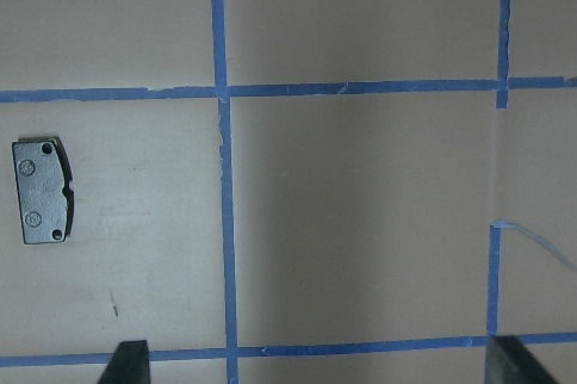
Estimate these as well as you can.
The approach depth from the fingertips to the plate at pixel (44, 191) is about 30.7 cm.
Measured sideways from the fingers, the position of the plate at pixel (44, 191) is 20.7 cm left.
